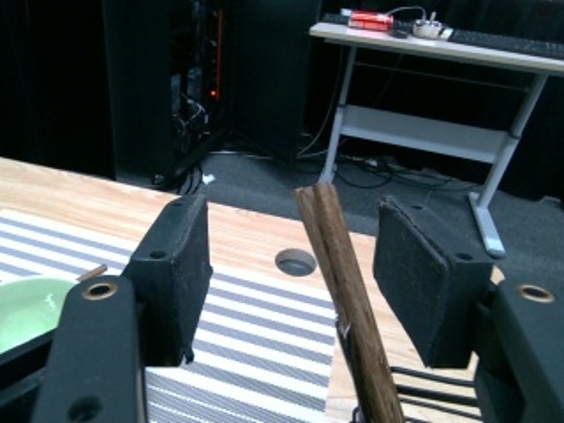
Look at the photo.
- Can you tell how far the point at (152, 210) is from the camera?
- 51.6 centimeters
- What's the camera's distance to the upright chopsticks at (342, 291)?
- 18.2 centimeters
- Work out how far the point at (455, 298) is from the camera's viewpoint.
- 7.6 centimeters
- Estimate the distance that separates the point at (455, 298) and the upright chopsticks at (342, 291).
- 10.8 centimeters
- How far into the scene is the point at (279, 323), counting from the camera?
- 38.2 centimeters
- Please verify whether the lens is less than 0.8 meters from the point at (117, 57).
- nope
